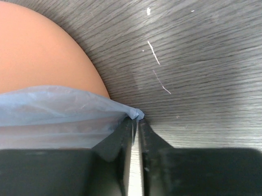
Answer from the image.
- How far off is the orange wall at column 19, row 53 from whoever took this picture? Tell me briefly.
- About 12.2cm.
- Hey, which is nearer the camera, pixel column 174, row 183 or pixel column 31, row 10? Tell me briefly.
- Pixel column 174, row 183 is nearer the lens.
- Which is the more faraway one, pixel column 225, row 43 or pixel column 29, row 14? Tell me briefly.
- Farther: pixel column 29, row 14
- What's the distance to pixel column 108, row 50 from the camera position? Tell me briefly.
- 13.6cm.
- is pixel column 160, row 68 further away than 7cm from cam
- Yes.
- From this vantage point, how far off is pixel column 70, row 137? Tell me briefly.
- Pixel column 70, row 137 sits about 12.2cm away.
